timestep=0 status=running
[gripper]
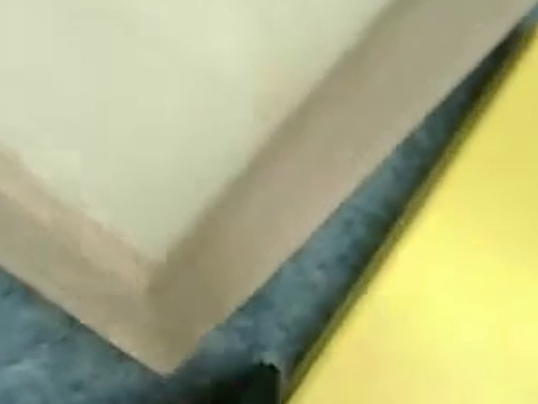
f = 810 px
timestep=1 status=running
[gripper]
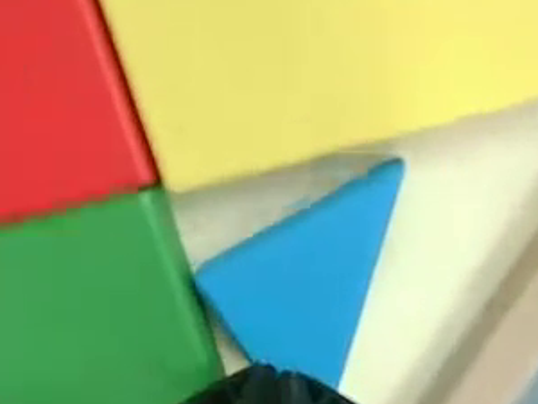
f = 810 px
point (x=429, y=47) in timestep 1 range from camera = 10.4 centimeters
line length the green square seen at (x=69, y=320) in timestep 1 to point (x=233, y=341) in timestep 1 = 2.5 centimeters
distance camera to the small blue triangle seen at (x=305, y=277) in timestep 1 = 11.8 centimeters
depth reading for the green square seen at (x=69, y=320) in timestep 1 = 12.1 centimeters
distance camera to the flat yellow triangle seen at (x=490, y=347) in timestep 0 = 11.2 centimeters
